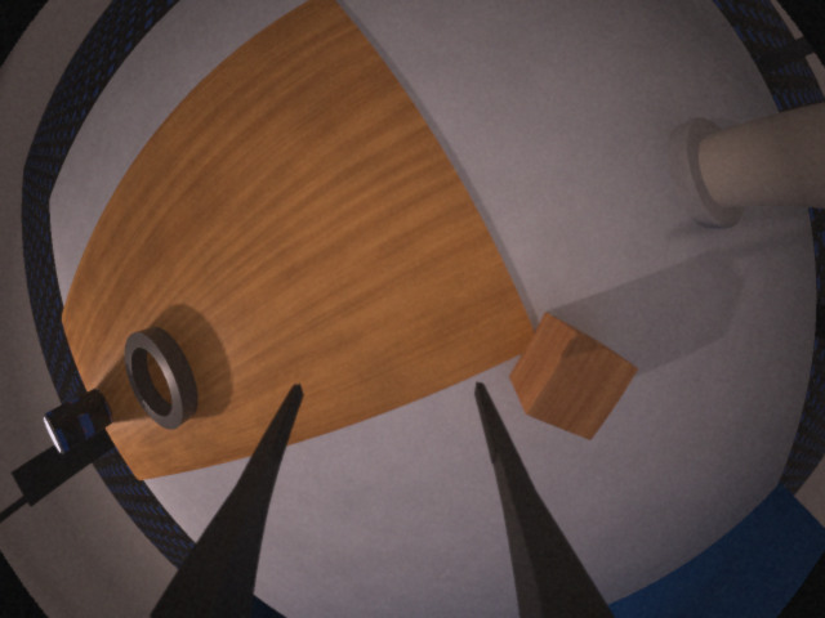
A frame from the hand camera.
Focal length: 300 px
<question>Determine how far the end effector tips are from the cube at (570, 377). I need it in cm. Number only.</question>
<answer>9.4</answer>
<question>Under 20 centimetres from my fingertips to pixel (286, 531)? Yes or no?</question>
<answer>no</answer>
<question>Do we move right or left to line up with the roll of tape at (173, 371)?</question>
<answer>left</answer>
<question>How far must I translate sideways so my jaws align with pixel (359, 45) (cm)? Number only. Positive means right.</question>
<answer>-2.5</answer>
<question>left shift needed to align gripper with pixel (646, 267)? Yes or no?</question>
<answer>no</answer>
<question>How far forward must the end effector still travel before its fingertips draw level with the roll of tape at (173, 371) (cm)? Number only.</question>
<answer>6.1</answer>
